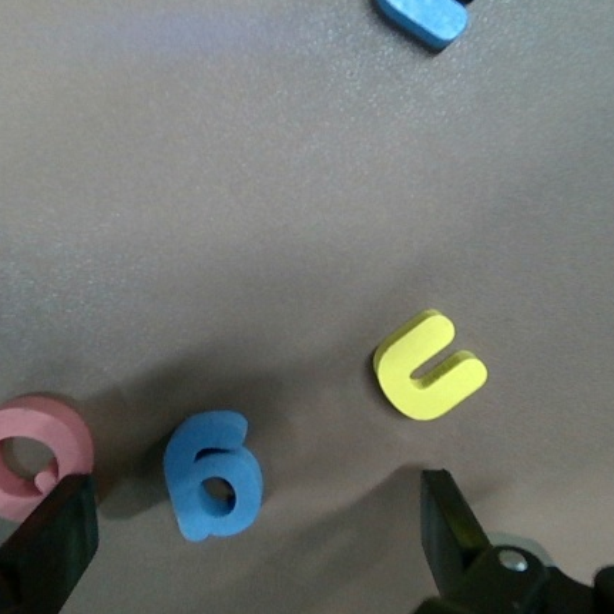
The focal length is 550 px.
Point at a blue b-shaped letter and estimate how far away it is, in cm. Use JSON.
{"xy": [205, 448], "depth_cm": 14.5}
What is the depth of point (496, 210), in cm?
13.9
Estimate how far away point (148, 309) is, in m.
0.143
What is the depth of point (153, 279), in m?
0.141
